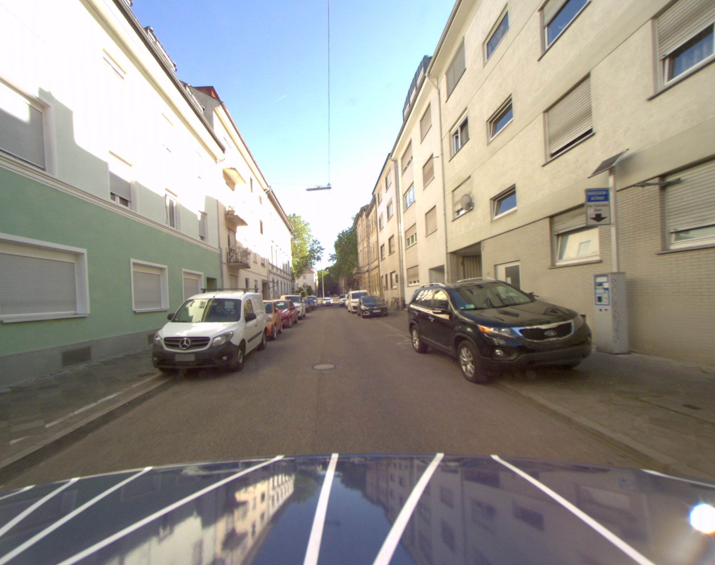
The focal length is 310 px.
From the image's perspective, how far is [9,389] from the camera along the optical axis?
5225mm

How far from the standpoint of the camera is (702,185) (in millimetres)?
5476

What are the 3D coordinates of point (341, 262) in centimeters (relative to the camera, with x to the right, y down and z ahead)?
(-361, -400, 6377)

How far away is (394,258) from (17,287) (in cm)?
2348

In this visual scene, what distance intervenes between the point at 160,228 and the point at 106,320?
4.21m

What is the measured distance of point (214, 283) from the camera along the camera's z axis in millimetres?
16273

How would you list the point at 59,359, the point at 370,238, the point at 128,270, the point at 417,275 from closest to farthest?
1. the point at 59,359
2. the point at 128,270
3. the point at 417,275
4. the point at 370,238

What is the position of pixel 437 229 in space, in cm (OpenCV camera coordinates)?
(422, -285, 1732)

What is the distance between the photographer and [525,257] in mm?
9802

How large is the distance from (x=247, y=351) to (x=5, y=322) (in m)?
4.59

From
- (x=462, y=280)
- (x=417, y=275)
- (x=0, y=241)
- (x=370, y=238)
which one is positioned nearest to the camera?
(x=0, y=241)

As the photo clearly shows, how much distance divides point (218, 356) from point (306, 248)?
54742mm

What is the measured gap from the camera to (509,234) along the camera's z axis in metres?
10.6

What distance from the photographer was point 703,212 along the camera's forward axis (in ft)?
17.8

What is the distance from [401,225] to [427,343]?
1913 cm

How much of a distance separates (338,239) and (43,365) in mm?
56509

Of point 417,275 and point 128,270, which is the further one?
point 417,275

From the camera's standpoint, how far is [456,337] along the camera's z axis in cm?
555

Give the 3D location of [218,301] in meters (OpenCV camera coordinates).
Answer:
(-3.46, 0.48, 7.43)

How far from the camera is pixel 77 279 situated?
7152mm

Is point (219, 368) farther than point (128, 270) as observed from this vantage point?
No

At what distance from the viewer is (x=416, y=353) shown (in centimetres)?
798

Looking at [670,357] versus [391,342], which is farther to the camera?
[391,342]
